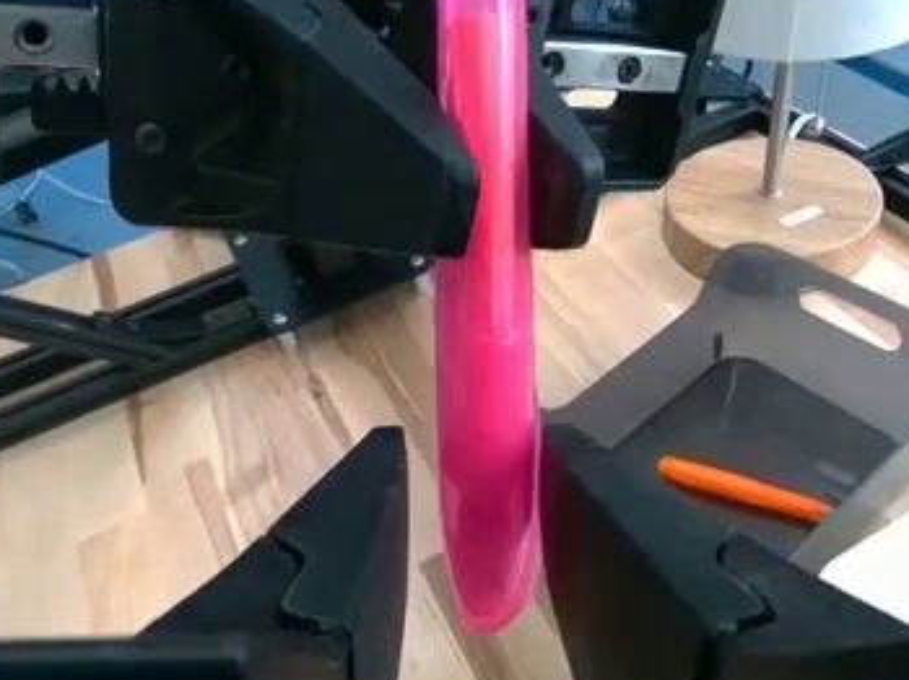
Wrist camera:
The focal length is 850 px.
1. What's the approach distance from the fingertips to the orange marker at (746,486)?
28.5 cm.
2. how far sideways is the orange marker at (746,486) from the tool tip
Close to 17.0 cm right.
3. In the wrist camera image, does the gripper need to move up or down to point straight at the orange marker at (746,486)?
Shift down.
